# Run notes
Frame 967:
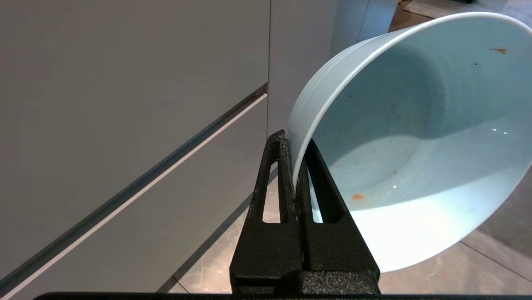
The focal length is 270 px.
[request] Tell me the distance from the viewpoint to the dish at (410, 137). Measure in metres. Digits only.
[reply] 0.208
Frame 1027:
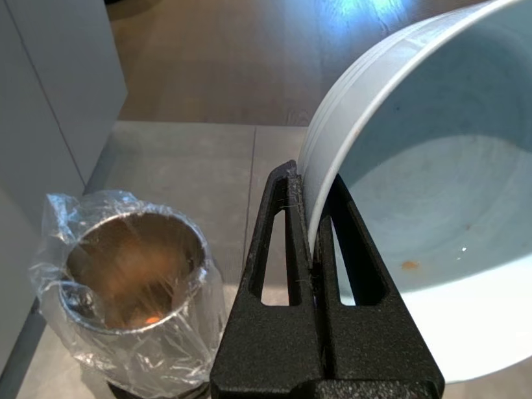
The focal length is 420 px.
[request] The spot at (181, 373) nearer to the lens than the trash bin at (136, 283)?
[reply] Yep
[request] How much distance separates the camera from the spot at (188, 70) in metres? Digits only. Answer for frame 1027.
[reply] 1.336
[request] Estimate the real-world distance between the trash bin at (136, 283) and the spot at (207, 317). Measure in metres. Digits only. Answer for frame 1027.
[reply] 0.184
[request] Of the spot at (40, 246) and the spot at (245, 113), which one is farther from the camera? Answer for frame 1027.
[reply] spot at (245, 113)
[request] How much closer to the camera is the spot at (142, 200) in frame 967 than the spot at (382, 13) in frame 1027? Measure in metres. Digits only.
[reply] 1.238
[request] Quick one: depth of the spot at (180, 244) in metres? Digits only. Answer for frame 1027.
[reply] 0.611
